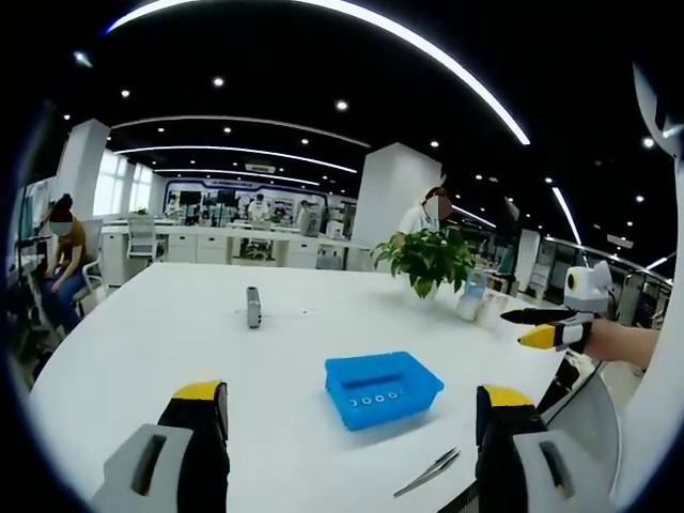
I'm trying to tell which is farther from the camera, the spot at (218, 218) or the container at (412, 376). The spot at (218, 218).
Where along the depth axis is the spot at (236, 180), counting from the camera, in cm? 472.0 cm.
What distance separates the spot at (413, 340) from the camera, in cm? 57.3 cm.
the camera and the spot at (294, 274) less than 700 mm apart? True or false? False.
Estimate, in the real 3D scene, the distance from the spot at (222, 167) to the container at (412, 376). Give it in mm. 6114 mm.
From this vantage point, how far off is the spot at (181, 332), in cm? 37.7 cm.
